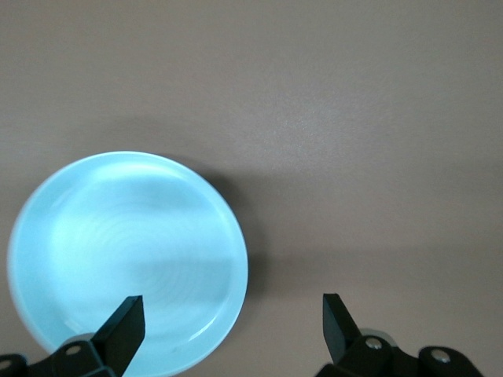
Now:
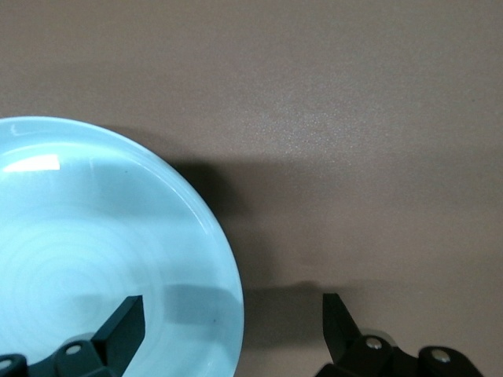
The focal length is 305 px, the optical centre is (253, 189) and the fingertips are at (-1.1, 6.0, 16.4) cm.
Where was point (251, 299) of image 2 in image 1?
[257, 262]
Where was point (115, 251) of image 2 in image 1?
[165, 234]
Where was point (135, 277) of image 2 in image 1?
[178, 251]
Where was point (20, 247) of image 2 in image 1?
[105, 230]
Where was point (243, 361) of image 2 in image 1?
[247, 306]
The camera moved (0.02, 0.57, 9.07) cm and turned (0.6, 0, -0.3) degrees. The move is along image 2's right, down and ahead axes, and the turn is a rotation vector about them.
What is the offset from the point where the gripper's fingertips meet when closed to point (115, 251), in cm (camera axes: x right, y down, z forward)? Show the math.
In image 1: (165, 234)
Lens distortion: small
Without the rotation = (165, 234) rotated by (-0.6, 0, 0.3) degrees = (165, 237)
Shift in x = 165 − 115 = 50 px
Pixels from centre = 165 − 253 = -88 px
Depth = (focal length × move right − pixels from centre × move ahead) ÷ shift = (305 × 0.02 − (-88) × 9.07) ÷ 50 = (6.1 − (-798.16)) ÷ 50 = 804.26 ÷ 50 = 16.1 cm
Right of the camera = (x − centre x) × depth ÷ focal length = (115 − 253) × 16.1 ÷ 305 = -7.3 cm
Down from the camera = (y − centre y) × depth ÷ focal length = (251 − 189) × 16.1 ÷ 305 = 3.3 cm
Offset = (right, down, depth) − fingertips = (-7.3, 3.3, 16.1) − (-1.1, 6.0, 16.4) = (-6.2, -2.7, -0.3) cm
Would the fingertips close on that exact spot? no
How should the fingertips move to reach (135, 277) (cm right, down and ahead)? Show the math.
In image 1: (178, 251)
Lens distortion: small
Without the rotation = (178, 251) rotated by (-0.6, 0, 0.3) degrees = (178, 254)
Shift in x = 178 − 135 = 43 px
Pixels from centre = 178 − 253 = -75 px
Depth = (focal length × move right − pixels from centre × move ahead) ÷ shift = (305 × 0.02 − (-75) × 9.07) ÷ 43 = (6.1 − (-680.25)) ÷ 43 = 686.35 ÷ 43 = 16.0 cm
Right of the camera = (x − centre x) × depth ÷ focal length = (135 − 253) × 16.0 ÷ 305 = -6.2 cm
Down from the camera = (y − centre y) × depth ÷ focal length = (277 − 189) × 16.0 ÷ 305 = 4.6 cm
Offset = (right, down, depth) − fingertips = (-6.2, 4.6, 16.0) − (-1.1, 6.0, 16.4) = (-5.1, -1.4, -0.4) cm
Would the fingertips close on that exact spot? no
